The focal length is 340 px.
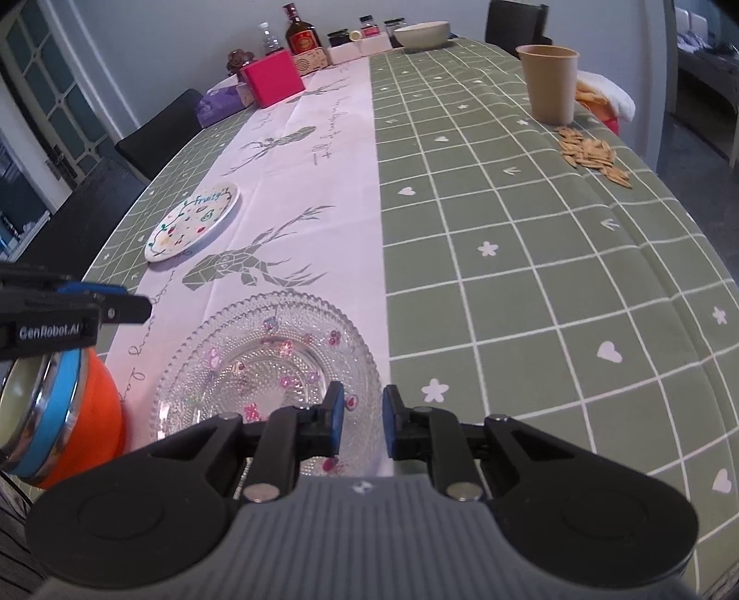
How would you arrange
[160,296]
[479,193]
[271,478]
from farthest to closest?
[160,296], [479,193], [271,478]

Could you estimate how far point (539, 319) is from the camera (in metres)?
0.182

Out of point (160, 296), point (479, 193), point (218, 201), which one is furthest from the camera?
point (218, 201)

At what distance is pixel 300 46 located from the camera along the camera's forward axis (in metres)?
0.833

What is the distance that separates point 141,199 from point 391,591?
77.0 centimetres

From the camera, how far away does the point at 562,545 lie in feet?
0.127

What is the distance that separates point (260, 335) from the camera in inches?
7.40

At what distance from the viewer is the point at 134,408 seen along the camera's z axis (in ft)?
0.762

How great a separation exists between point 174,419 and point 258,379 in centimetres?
5.5

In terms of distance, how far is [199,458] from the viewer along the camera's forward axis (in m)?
0.064

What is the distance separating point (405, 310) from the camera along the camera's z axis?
0.703 ft

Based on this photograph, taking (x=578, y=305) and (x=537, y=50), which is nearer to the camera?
(x=578, y=305)

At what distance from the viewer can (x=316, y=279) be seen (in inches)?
10.04

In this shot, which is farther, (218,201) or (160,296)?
(218,201)

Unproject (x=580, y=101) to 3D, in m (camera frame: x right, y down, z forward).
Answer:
(0.589, -0.569, 0.679)

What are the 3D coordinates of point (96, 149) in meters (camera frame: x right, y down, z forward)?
(-1.389, -0.830, 1.240)

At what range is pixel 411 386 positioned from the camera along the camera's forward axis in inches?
7.14

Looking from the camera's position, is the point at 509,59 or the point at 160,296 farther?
the point at 509,59

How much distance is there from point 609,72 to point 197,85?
1.547 meters

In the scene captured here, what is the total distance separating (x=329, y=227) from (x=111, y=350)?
0.263 metres

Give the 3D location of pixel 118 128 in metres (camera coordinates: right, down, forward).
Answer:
(-1.043, -0.770, 1.032)

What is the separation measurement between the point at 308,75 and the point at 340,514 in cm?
111.0

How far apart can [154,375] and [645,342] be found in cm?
35.1
